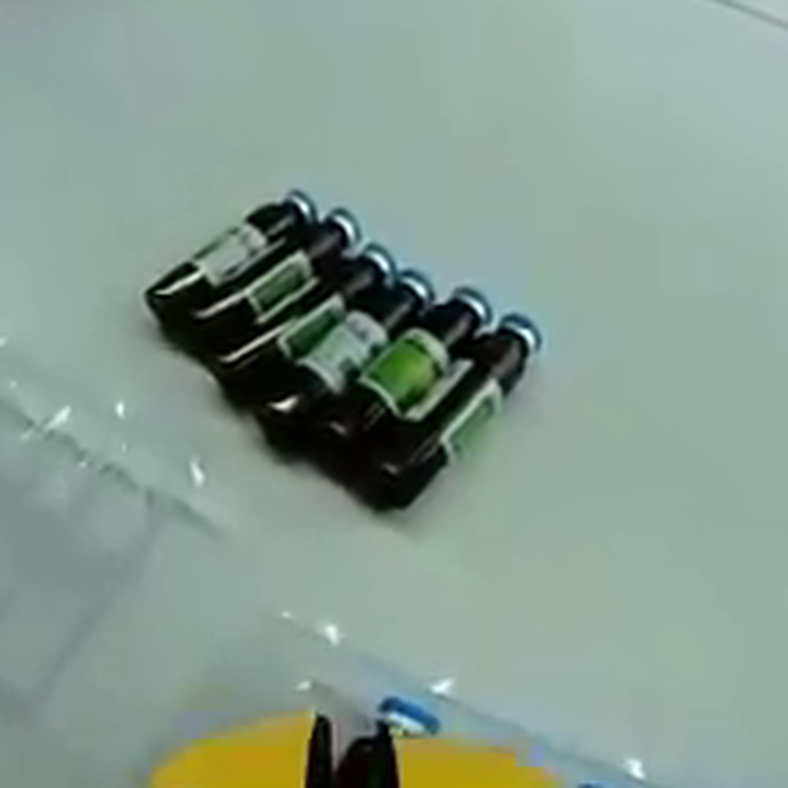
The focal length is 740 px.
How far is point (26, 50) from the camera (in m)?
0.400
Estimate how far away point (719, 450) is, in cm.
20.7
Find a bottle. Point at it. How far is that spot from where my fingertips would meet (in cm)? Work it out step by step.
Where the fingertips would meet: at (442, 668), depth ≈ 12.8 cm
Bottle: at (460, 408), depth ≈ 20.2 cm
Ahead = object depth - fingertip depth = 20.2 - 12.8 = 7.4 cm
Right of the fingertips ≈ 1.1 cm
Down from the fingertips ≈ -4.4 cm
Straight-line distance = √(ahead² + right² + down²) = √(7.4² + 1.1² + (-4.4)²) = 8.7 cm
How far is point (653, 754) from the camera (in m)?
0.154
